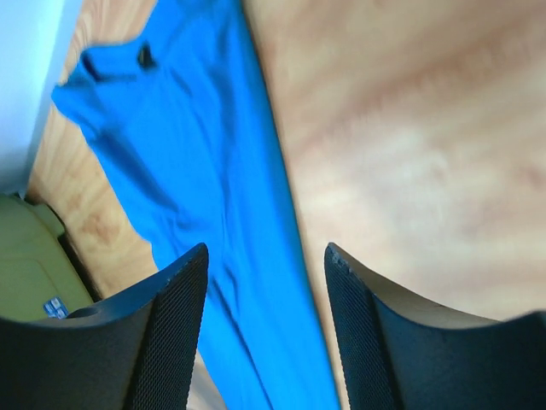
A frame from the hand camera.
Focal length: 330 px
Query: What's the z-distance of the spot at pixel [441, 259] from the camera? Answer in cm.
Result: 19.7 centimetres.
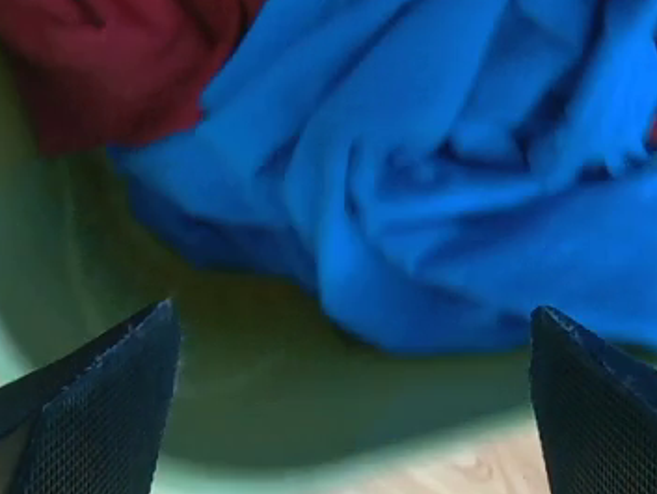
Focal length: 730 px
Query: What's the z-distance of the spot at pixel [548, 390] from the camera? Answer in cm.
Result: 13.4 centimetres.
